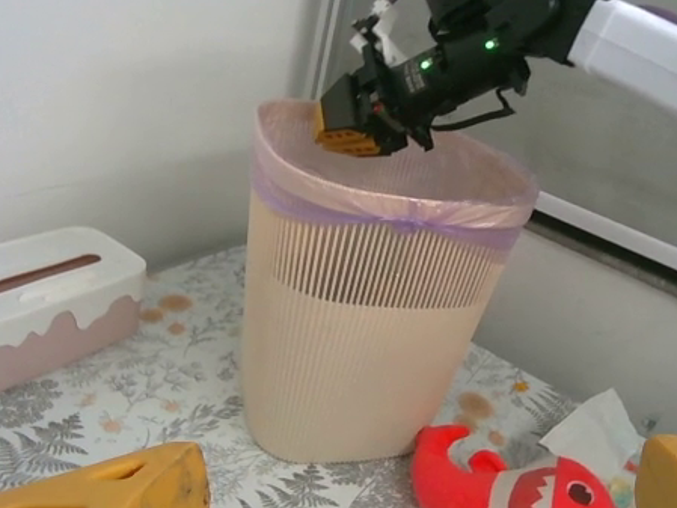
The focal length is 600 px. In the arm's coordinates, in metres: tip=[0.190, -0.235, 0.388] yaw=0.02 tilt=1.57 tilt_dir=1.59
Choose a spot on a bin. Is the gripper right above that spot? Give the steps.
Bin: at (377, 258)
Going straight down, the gripper lands: below the picture
Gap right in the picture ~ 0.000 m
Gap up in the picture ~ 0.348 m
Picture right, in the arm's axes = (cos(yaw), sin(yaw)) = (cos(0.02), sin(0.02)) = (1.000, 0.020)
Picture up, in the arm's axes = (-sin(yaw), cos(yaw)) = (-0.020, 1.000)
Move = gap right * picture right + gap up * picture up = 0.000 * (1.000, 0.020) + 0.348 * (-0.020, 1.000) = (-0.007, 0.348) m
New position = tip + move = (0.190, -0.235) + (-0.007, 0.348) = (0.183, 0.113) m
Length of the move = sqrt((-0.007)**2 + 0.348**2) = 0.348 m
Lined up (within 0.02 m)? 0.348 >= 0.02, so no
